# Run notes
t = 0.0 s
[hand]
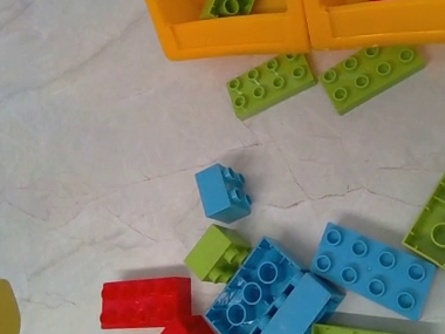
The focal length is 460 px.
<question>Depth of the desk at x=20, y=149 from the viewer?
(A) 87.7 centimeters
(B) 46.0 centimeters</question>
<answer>(B) 46.0 centimeters</answer>
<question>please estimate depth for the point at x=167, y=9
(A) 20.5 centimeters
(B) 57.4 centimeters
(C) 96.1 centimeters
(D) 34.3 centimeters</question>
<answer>(D) 34.3 centimeters</answer>
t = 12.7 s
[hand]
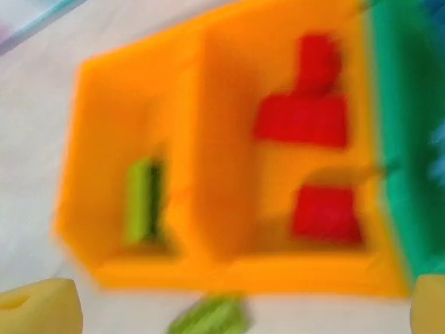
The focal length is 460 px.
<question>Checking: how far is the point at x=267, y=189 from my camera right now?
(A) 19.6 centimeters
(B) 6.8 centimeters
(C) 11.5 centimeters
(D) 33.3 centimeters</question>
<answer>(D) 33.3 centimeters</answer>
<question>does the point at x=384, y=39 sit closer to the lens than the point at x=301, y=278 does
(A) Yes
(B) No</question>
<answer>(A) Yes</answer>
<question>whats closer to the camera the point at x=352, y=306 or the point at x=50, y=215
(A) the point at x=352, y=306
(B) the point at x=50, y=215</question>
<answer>(A) the point at x=352, y=306</answer>
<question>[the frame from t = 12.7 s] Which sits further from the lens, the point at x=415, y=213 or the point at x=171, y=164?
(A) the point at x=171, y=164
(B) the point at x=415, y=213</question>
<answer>(A) the point at x=171, y=164</answer>
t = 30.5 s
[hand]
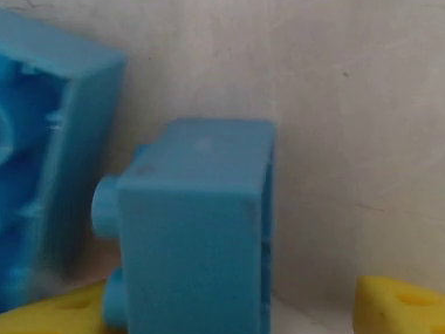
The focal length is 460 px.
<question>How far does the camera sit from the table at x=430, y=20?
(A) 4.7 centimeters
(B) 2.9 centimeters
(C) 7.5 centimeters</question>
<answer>(C) 7.5 centimeters</answer>
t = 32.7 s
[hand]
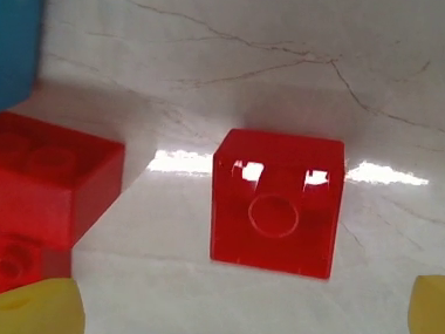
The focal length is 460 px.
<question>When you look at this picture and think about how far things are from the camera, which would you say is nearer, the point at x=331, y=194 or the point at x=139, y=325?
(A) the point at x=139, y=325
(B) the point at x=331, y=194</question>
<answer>(B) the point at x=331, y=194</answer>
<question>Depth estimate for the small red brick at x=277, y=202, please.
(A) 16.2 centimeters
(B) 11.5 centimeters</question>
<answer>(B) 11.5 centimeters</answer>
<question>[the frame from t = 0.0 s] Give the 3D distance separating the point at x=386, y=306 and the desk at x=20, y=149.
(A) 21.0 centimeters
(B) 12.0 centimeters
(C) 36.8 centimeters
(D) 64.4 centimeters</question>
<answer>(C) 36.8 centimeters</answer>
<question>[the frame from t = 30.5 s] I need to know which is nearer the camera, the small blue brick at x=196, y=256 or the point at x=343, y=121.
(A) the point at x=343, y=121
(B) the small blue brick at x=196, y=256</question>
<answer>(B) the small blue brick at x=196, y=256</answer>
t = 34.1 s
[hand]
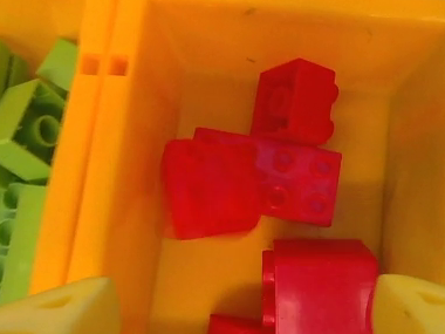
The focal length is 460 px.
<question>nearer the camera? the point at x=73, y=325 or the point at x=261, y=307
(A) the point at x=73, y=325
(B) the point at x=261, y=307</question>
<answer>(A) the point at x=73, y=325</answer>
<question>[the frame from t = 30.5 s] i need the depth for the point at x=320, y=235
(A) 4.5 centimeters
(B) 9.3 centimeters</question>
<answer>(B) 9.3 centimeters</answer>
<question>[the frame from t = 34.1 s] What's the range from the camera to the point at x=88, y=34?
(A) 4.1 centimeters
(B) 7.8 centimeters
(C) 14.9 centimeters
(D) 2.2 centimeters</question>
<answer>(C) 14.9 centimeters</answer>
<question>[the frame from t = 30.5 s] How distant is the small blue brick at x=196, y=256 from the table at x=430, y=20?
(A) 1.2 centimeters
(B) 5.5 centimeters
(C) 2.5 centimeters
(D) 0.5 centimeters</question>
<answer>(B) 5.5 centimeters</answer>
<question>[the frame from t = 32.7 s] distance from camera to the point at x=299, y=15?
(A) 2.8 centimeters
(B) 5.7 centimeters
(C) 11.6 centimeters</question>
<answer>(C) 11.6 centimeters</answer>
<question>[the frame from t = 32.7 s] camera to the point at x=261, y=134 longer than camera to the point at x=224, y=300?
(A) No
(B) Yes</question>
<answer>(A) No</answer>
